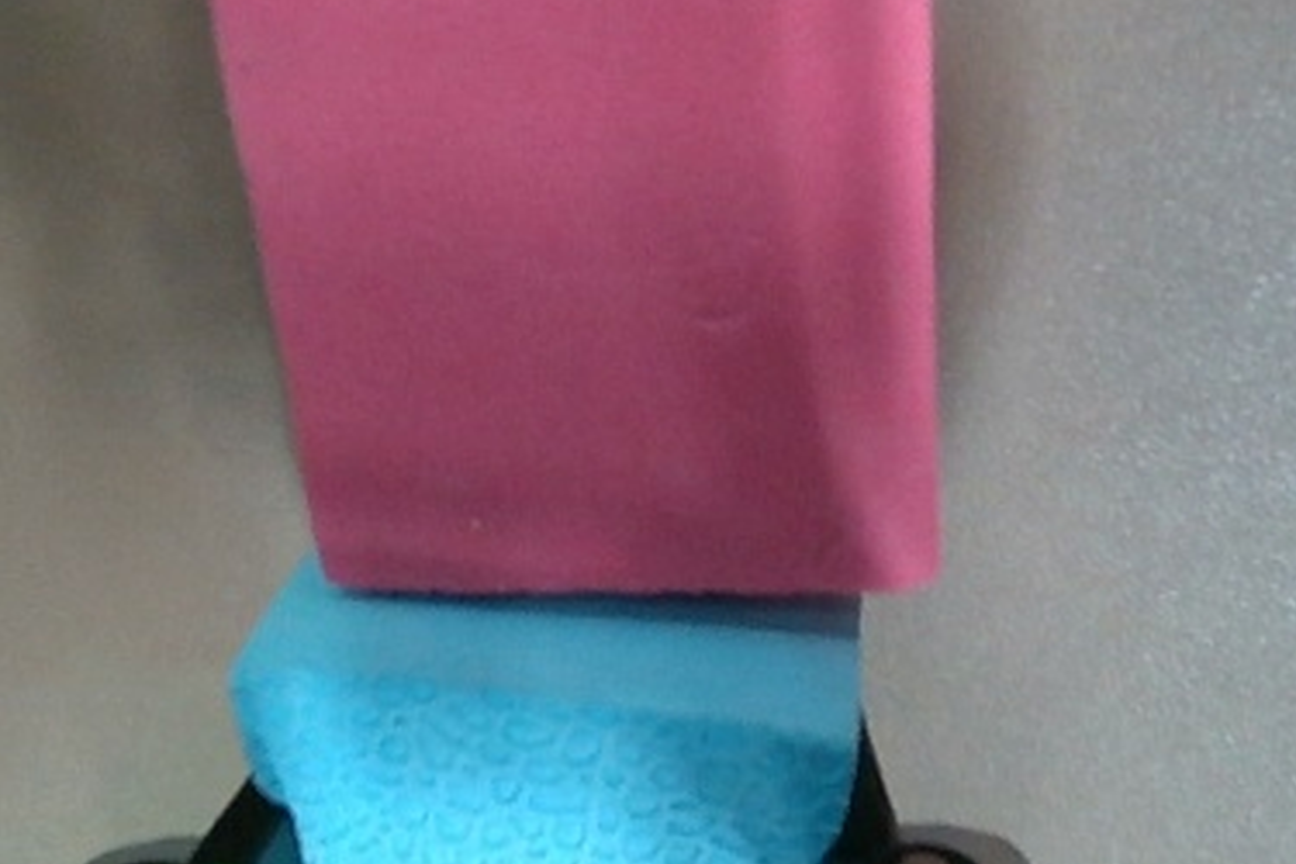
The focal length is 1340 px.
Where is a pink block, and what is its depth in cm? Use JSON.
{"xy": [592, 150], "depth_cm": 11.1}
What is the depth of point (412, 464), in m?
0.123
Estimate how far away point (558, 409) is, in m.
0.119
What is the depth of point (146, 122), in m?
0.185
